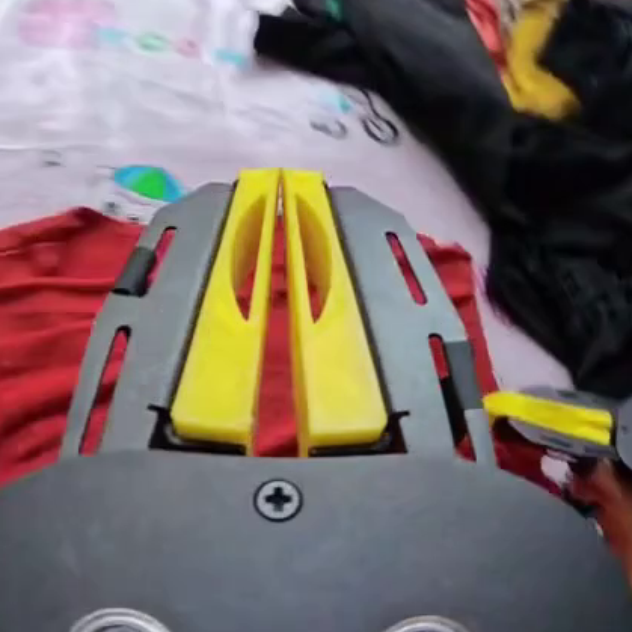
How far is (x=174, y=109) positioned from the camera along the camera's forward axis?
50.3 centimetres

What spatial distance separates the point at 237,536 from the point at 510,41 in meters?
0.953

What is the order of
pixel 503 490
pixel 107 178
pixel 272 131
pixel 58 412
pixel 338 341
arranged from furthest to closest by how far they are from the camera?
pixel 272 131, pixel 107 178, pixel 58 412, pixel 338 341, pixel 503 490

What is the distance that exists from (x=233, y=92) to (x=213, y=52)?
0.101 m

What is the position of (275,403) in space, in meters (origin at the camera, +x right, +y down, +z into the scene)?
(-0.037, 0.085, 0.414)

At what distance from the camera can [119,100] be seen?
47.5 cm

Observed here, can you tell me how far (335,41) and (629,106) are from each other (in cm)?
55.9

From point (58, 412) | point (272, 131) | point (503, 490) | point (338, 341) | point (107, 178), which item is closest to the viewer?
point (503, 490)

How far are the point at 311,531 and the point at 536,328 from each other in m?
0.631

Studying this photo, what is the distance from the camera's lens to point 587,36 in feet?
1.950

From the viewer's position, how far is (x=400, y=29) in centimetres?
61.7

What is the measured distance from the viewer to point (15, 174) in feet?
1.273

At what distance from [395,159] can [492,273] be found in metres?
0.228

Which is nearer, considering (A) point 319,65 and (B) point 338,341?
(B) point 338,341

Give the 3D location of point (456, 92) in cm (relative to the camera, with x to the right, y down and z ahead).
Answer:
(23.3, -33.5, 58.7)

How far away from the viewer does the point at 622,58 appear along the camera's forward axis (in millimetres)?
576

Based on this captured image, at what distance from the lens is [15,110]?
407mm

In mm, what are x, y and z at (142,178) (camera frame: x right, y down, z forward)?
(-206, -155, 454)

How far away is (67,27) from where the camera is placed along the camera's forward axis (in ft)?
1.563

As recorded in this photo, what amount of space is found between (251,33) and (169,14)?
0.153 meters

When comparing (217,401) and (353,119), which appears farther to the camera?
(353,119)

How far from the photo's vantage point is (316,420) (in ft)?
0.239

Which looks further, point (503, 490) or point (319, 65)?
point (319, 65)
